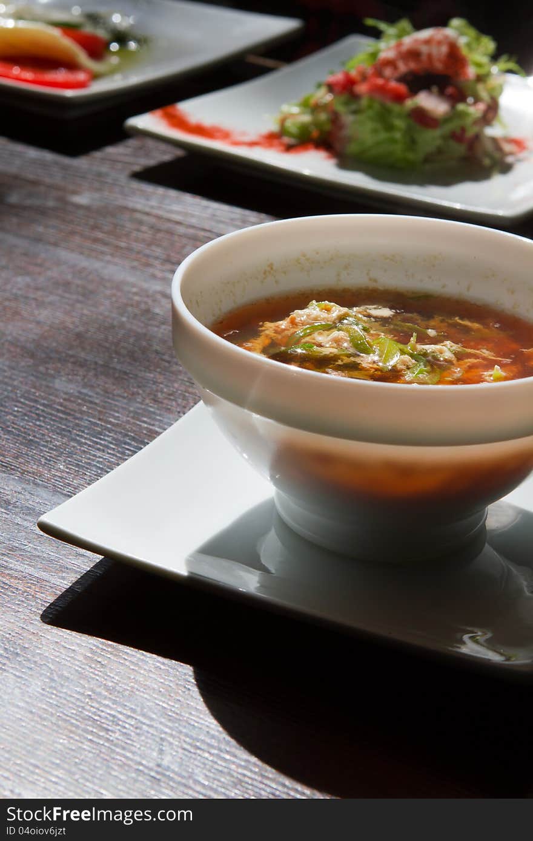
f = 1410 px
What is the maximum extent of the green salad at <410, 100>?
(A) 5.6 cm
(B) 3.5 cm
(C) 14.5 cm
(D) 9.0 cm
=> (C)
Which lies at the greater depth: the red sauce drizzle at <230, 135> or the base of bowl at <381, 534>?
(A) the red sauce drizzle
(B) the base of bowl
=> (A)
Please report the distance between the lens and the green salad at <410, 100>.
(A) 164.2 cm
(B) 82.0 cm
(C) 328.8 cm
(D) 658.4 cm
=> (B)
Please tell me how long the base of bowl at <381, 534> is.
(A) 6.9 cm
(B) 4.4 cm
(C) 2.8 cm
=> (A)
